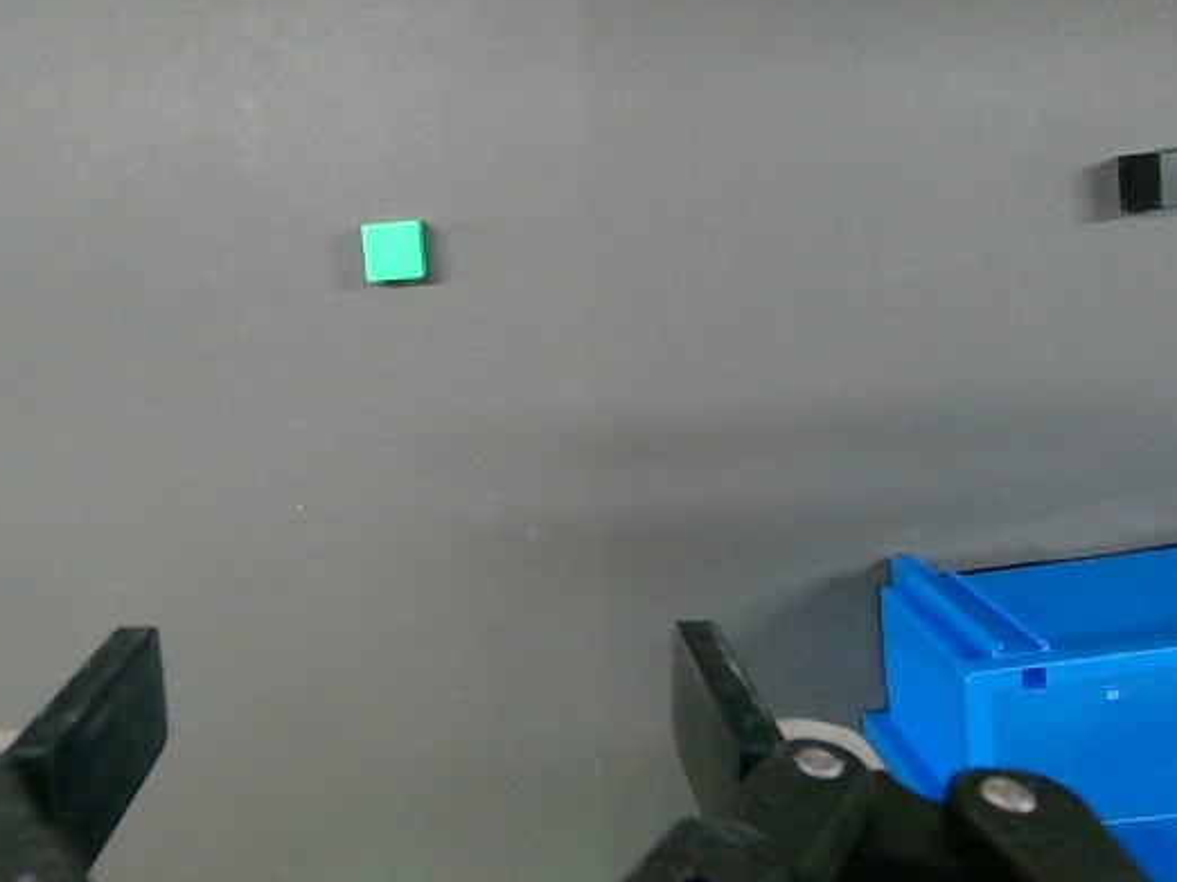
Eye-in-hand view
**Question:** Toward the green cube at (395, 253): must the blue bin at (1038, 668) shift left or right in the frame?
**Answer:** left

**Question:** In the image, is the blue bin at (1038, 668) up or down from the green cube at (395, 253)?
**Answer:** down

**Question:** The gripper's maximum opening is 0.68 in. Is the green cube at (395, 253) narrow enough to go between the fingers?
**Answer:** no

